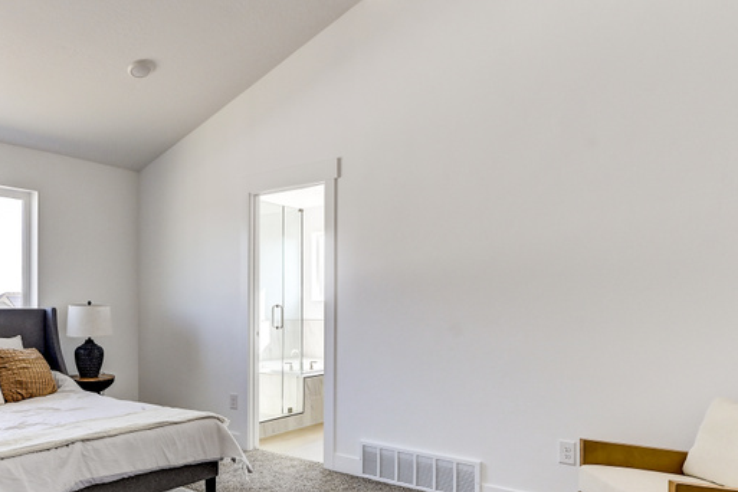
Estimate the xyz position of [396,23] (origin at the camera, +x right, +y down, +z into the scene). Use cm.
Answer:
(12, -141, 427)

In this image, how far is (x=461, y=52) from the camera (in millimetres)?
4048

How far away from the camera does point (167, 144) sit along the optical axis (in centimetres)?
535

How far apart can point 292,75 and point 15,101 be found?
1992 mm

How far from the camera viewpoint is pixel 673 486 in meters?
2.35

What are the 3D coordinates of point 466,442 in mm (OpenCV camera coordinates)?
(549, 1188, 3804)

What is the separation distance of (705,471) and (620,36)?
7.10 feet

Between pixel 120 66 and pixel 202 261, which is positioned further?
pixel 202 261

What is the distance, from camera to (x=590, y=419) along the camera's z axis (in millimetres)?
3495

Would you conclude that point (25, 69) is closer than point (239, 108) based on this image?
Yes

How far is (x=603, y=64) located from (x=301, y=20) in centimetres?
187

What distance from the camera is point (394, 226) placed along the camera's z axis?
4166mm

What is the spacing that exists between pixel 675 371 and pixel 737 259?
59 cm

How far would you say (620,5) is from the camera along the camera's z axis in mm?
3658

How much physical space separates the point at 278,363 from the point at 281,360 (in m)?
0.05

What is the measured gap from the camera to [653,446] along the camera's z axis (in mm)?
3379

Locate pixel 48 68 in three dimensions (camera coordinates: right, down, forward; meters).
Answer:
(-2.09, -1.16, 3.81)

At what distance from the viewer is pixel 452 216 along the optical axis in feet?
13.1

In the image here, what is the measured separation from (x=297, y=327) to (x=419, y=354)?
2.15m

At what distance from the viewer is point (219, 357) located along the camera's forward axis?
4883 mm

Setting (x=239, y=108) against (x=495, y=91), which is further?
(x=239, y=108)
